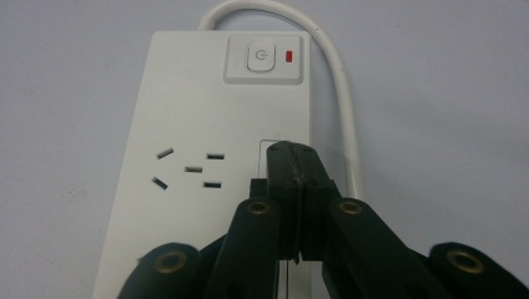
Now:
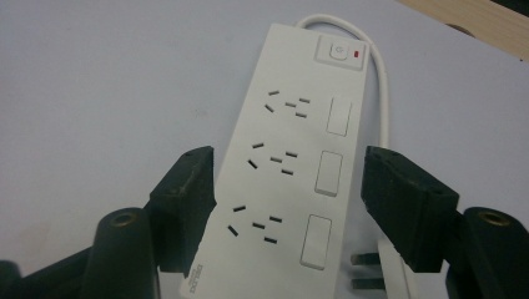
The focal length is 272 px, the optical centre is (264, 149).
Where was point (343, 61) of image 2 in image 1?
[270, 73]
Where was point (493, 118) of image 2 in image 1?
[518, 108]
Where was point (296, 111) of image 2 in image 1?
[203, 179]
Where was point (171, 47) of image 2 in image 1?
[27, 98]
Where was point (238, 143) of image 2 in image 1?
[115, 260]
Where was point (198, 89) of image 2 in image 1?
[72, 156]
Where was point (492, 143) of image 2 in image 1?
[525, 150]
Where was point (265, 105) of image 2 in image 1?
[152, 178]
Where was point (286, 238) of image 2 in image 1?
out of view
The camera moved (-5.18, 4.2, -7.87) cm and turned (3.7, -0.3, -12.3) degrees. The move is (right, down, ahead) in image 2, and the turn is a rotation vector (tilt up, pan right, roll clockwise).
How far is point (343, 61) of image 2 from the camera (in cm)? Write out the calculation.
Same point in image 1: (270, 73)
Lens distortion: small
Without the rotation = (270, 73) rotated by (-3.7, 0.3, 12.3) degrees = (285, 95)
Parallax in x = 285 - 343 = -58 px
Pixels from centre = 285 - 264 = 21 px
Depth = (focal length * move right - pixels from centre * move ahead) / parallax = (272 * (-5.18) - 21 * (-7.87)) / (-58) = (-1408.96 - (-165.27)) / (-58) = -1243.69 / (-58) = 21.4 cm
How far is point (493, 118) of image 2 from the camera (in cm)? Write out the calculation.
Same point in image 1: (518, 108)
Lens distortion: small
Without the rotation = (518, 108) rotated by (-3.7, 0.3, 12.3) degrees = (521, 181)
Parallax in y = 181 - 118 = 63 px
Pixels from centre = 181 - 149 = 32 px
Depth = (focal length * move down - pixels from centre * move ahead) / parallax = (272 * 4.2 - 32 * (-7.87)) / 63 = (1142.4 - (-251.84)) / 63 = 1394.24 / 63 = 22.1 cm
